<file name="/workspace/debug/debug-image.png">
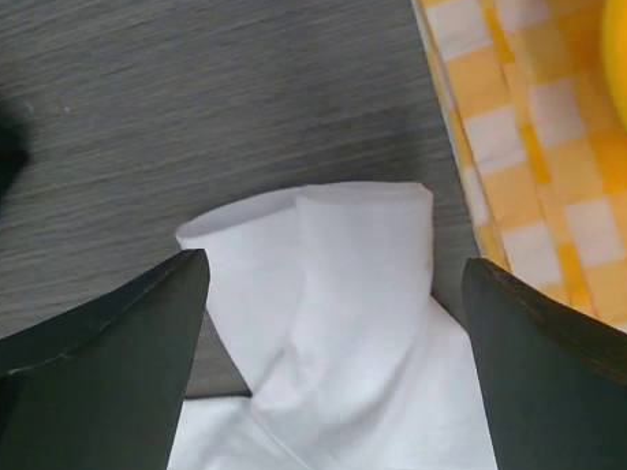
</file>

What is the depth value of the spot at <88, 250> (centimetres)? Roughly 27.6 centimeters
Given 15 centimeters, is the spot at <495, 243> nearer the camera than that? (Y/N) N
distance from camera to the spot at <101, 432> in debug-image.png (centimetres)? Roughly 9.0 centimeters
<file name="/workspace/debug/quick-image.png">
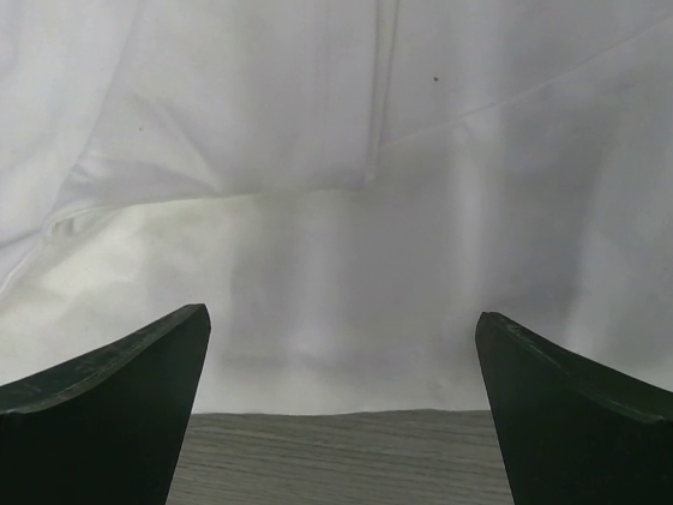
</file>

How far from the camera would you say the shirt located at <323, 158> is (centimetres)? Roughly 15.9 centimeters
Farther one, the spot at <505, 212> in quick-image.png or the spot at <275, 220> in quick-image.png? The spot at <275, 220> in quick-image.png
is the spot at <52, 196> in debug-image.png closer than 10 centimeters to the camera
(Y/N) N
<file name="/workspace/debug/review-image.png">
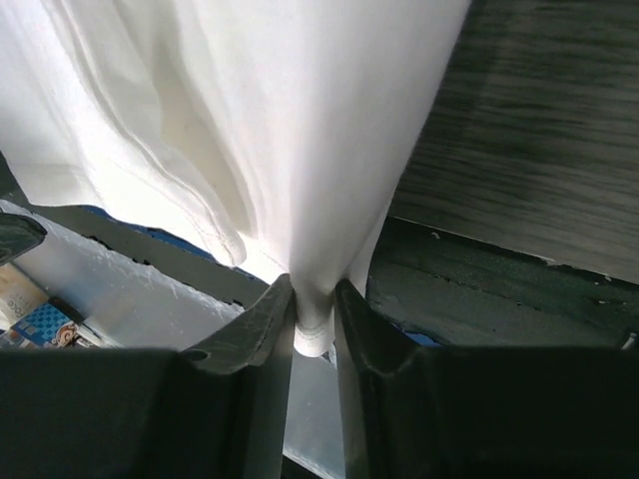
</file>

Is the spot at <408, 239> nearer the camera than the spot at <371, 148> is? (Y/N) N
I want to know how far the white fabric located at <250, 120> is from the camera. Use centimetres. Roughly 11.2 centimeters
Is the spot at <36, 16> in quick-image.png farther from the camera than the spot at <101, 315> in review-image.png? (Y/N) N
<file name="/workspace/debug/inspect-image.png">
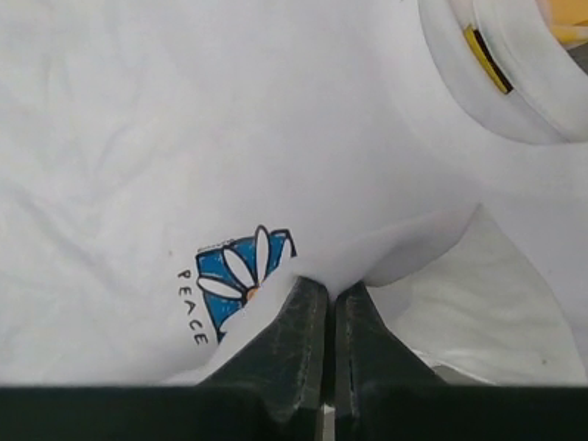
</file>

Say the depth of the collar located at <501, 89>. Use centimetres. Roughly 30.3 centimeters
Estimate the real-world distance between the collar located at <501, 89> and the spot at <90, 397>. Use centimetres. Roughly 30.6 centimeters
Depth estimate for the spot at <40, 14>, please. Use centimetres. Roughly 39.9 centimeters
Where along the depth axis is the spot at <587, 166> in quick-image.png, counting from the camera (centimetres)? Roughly 13.6 centimeters
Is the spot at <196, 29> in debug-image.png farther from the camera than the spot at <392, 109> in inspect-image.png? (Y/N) N
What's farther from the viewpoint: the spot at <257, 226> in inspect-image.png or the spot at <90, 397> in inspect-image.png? The spot at <257, 226> in inspect-image.png
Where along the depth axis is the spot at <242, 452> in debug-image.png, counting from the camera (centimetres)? Roughly 26.3 centimeters
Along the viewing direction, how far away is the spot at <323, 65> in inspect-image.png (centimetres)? Roughly 34.4 centimeters
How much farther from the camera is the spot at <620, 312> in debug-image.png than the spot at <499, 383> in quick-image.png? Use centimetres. 8.0 centimeters
